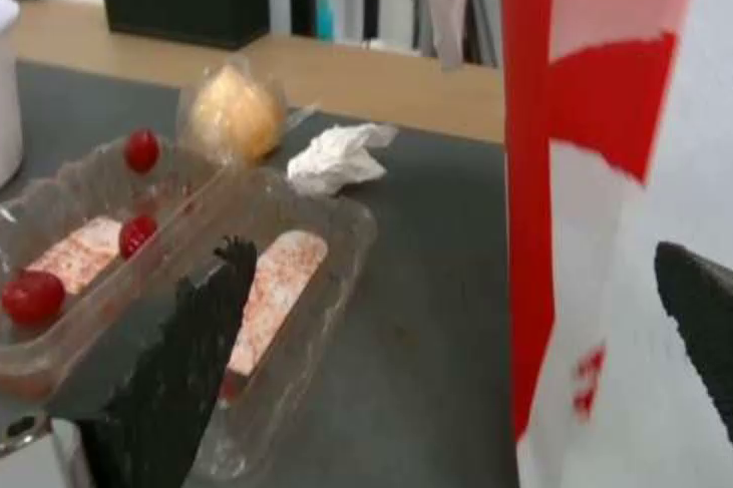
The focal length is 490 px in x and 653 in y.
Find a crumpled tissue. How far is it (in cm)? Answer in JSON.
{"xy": [339, 158], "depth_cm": 40.5}
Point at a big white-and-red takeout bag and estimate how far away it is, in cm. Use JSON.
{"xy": [719, 197], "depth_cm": 14.4}
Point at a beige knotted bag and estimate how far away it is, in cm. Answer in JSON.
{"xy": [232, 112], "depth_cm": 42.2}
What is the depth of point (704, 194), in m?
0.145
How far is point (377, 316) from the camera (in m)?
0.311
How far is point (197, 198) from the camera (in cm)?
33.6
